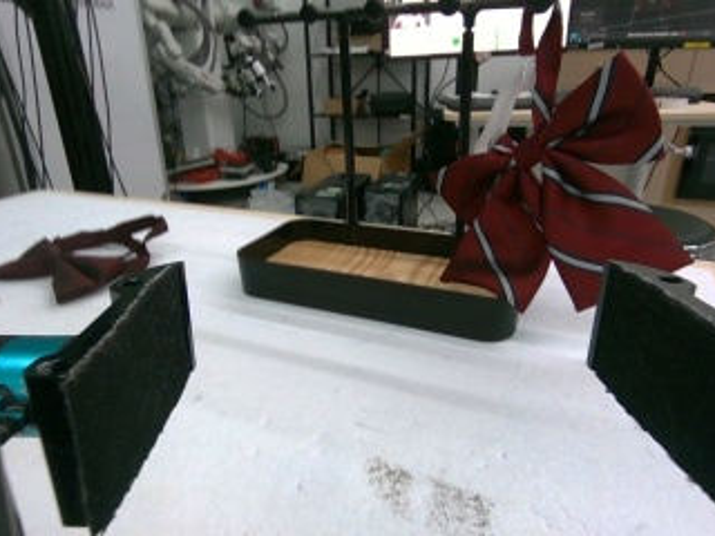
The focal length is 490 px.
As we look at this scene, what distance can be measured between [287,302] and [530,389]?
168mm

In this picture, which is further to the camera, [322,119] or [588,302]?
[322,119]

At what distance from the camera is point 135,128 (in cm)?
232.2

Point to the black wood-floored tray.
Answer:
(369,278)

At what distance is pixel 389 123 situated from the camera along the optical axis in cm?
312.9

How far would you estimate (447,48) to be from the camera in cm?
164.1

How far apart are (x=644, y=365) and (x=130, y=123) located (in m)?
2.583

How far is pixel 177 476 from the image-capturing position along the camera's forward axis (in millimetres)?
200

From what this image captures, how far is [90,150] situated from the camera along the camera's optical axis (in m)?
1.342

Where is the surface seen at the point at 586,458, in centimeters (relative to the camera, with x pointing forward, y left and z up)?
(20.8, -9.6, -8.1)

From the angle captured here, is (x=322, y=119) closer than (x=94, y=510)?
No

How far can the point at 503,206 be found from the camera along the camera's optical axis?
295 millimetres

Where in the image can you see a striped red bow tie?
[557,202]

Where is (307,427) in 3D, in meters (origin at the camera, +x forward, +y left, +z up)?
(0.227, 0.024, -0.075)

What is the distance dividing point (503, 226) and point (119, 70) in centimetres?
239.8

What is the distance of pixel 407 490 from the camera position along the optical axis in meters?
0.194

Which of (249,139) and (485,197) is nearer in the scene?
(485,197)

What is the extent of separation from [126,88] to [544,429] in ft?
8.207

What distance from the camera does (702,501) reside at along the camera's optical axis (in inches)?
7.40
